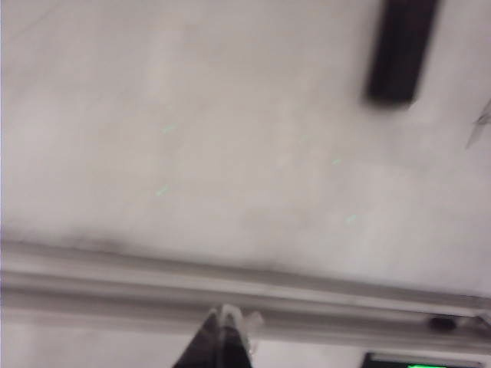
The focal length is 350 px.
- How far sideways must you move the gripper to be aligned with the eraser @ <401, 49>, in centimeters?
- 16.6 cm right
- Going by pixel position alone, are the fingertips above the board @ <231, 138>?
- no
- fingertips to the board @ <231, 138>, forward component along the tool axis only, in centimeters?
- about 28.6 cm
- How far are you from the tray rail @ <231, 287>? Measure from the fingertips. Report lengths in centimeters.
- about 36.3 cm
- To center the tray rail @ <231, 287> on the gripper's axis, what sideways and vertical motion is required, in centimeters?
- 2.0 cm left and 25.1 cm down
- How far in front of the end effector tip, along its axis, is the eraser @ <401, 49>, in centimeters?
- about 33.5 cm
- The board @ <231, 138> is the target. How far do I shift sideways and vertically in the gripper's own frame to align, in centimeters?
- 1.6 cm left and 5.8 cm down
